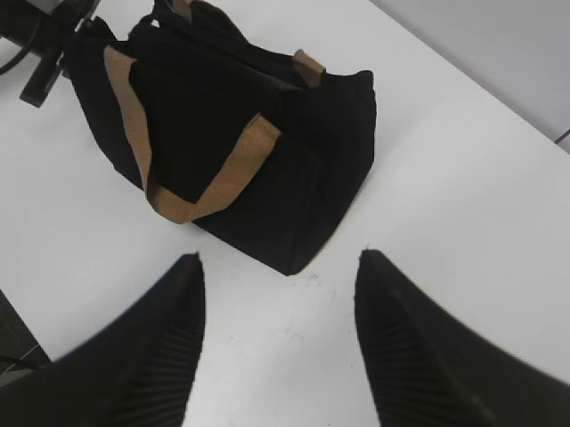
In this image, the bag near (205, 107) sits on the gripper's left.
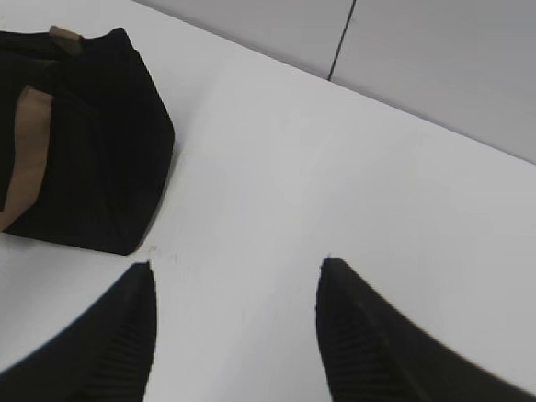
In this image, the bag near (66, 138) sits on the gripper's left.
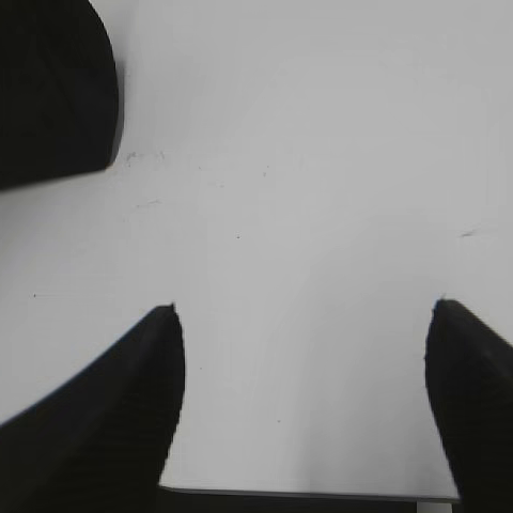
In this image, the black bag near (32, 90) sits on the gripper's left.
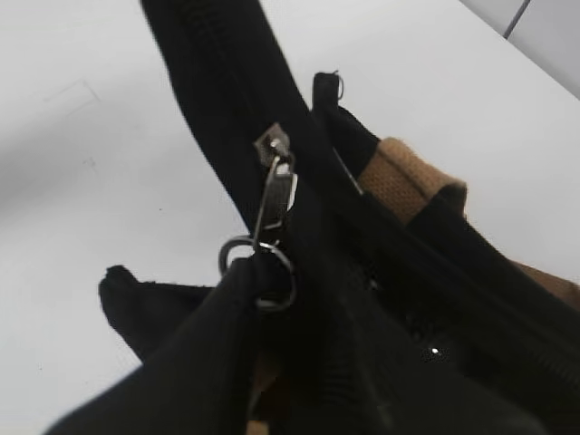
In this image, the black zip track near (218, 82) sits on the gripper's left.
